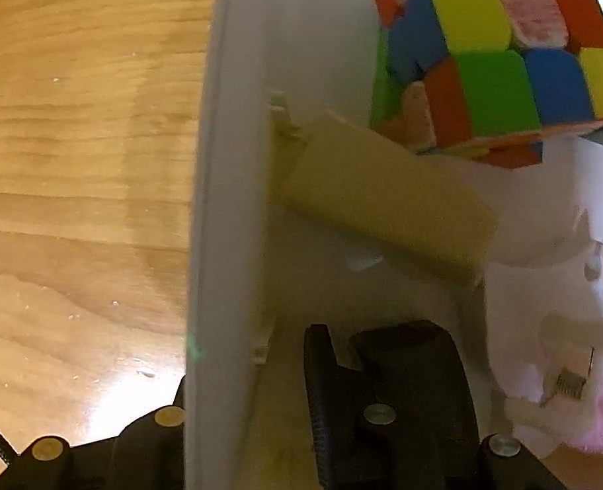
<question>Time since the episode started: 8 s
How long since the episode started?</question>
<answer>8 seconds</answer>
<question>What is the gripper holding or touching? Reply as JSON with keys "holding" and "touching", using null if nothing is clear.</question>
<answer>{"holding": null, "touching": null}</answer>
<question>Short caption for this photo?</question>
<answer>Gripper reaching into a white container</answer>
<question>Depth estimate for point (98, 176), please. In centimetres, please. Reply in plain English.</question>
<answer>Approximately 14.3 centimetres.</answer>
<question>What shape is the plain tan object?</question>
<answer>It is a rectangular block with straight edges.</answer>
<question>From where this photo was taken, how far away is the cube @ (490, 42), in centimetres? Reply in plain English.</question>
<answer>Somewhere near 7.7 centimetres.</answer>
